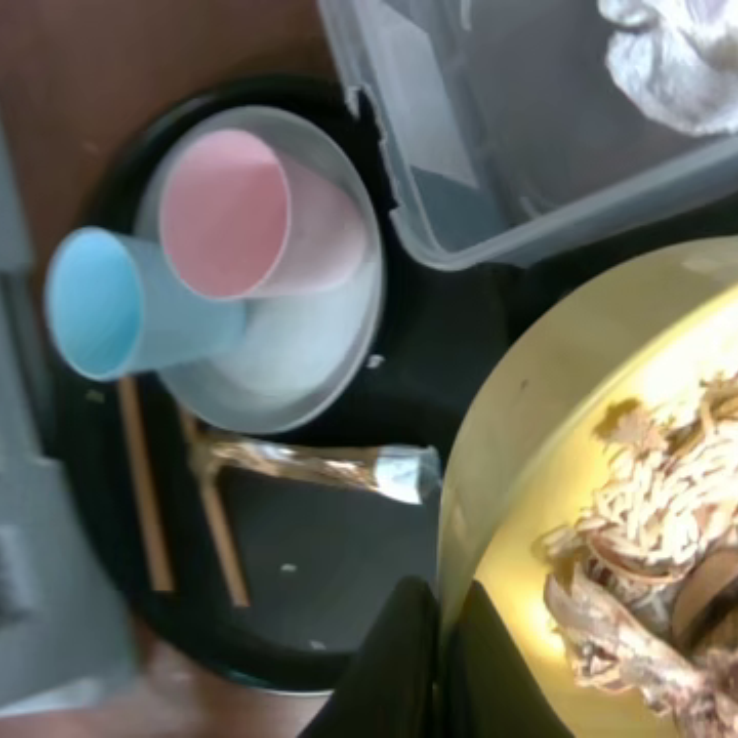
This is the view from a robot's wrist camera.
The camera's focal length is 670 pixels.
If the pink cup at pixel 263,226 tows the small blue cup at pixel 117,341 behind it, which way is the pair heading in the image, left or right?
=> Right
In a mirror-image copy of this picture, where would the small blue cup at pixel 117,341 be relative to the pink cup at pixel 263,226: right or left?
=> Right
